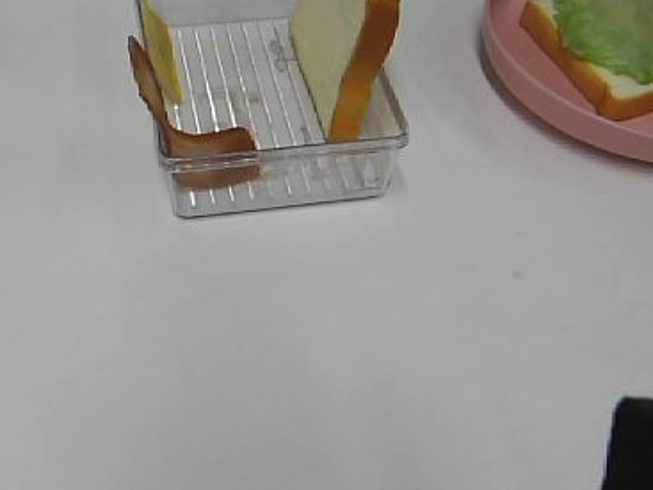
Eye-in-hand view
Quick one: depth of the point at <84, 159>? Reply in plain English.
The distance between the lens and the point at <84, 159> is 499 mm.
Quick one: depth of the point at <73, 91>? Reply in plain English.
The distance between the lens and the point at <73, 91> is 535 mm.
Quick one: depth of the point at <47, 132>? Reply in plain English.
The distance between the lens and the point at <47, 132> is 510 mm.
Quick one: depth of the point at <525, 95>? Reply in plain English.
The distance between the lens and the point at <525, 95> is 549 mm.
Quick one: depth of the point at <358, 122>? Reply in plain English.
The distance between the lens and the point at <358, 122> is 512 mm.
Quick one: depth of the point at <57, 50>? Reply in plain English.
The distance between the lens and the point at <57, 50> is 560 mm.
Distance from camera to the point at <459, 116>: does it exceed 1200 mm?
no
